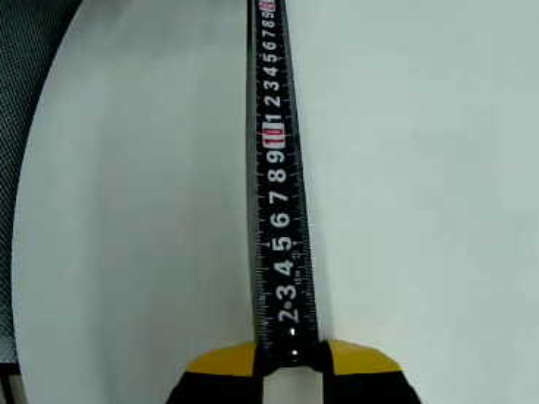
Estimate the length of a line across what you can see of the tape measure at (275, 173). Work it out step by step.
Physical size ≈ 2.3 cm
Opposite edges: (249, 176), (301, 172)
Size in pixels = √((301 - 249)² + (176 - 172)²) = 52 px
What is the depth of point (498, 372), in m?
0.119
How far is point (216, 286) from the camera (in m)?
0.136
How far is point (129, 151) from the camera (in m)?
0.156
